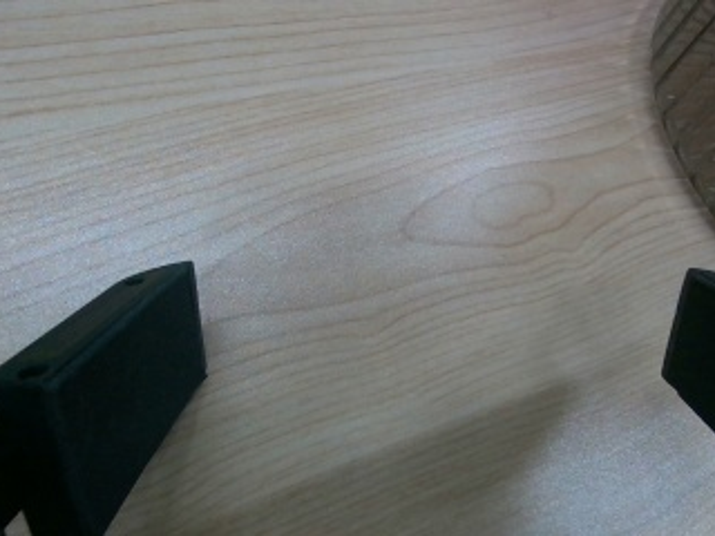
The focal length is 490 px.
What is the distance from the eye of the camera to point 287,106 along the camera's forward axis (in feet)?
0.419

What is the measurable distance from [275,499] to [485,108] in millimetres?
114

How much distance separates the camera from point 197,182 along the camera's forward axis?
0.379 feet

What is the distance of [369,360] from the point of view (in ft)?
0.343

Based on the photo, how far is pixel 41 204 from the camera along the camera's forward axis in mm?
108

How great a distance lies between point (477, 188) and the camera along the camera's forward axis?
0.414 ft

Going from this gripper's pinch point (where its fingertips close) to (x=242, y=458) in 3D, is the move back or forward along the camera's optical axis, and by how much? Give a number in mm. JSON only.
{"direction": "back", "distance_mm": 19}

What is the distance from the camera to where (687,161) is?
0.446 feet

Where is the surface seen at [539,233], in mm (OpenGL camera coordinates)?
(47, 9, -123)

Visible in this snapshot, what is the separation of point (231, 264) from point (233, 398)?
2.9 cm

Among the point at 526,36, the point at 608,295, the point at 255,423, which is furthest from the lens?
the point at 526,36

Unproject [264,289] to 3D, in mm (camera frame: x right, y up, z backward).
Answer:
(-20, -5, -108)

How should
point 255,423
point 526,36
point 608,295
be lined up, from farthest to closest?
point 526,36 > point 608,295 > point 255,423

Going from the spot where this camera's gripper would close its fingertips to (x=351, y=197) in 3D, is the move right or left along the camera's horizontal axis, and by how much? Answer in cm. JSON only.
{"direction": "left", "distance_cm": 1.8}

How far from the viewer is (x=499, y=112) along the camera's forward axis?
0.138 metres

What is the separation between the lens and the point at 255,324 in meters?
0.104

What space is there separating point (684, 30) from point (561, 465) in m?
0.131

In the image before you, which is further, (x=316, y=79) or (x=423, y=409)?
(x=316, y=79)

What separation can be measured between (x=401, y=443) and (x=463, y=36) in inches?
4.75

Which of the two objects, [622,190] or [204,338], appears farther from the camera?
[622,190]

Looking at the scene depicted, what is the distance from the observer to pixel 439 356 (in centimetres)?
10.7

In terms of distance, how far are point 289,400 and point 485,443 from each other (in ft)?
0.138

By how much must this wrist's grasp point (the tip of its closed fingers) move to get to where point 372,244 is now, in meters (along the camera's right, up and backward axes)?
(-0.013, 0.013, -0.003)

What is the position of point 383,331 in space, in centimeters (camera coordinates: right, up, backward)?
(0.6, -1.4, -10.7)

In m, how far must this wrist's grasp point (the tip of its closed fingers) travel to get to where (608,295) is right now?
0.047

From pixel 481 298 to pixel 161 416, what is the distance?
2.84 inches

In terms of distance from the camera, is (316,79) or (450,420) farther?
(316,79)
